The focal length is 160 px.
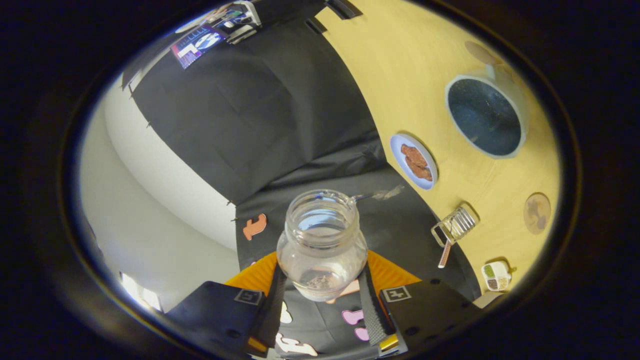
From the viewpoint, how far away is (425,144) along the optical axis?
358 millimetres

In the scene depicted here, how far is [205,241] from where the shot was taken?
1.874 metres

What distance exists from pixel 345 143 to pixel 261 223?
0.977 meters

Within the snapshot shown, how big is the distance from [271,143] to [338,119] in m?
0.506

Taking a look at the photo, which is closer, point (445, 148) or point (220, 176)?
point (445, 148)

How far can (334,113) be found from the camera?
984 mm

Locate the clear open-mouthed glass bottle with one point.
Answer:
(321, 245)

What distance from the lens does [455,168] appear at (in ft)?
0.909

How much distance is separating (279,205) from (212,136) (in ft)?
2.576

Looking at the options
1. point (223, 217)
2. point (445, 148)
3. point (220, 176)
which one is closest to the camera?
point (445, 148)

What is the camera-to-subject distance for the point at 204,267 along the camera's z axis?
1592 millimetres

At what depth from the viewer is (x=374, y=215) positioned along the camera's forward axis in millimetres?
777

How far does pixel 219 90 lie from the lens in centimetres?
64.0

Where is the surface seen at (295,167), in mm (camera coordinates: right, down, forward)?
(-232, -170, 1297)

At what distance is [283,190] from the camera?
4.236 feet

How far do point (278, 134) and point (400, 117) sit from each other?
85.9 cm

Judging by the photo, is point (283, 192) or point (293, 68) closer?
point (293, 68)

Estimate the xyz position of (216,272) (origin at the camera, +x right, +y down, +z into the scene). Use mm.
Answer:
(-1604, 1475, 1719)
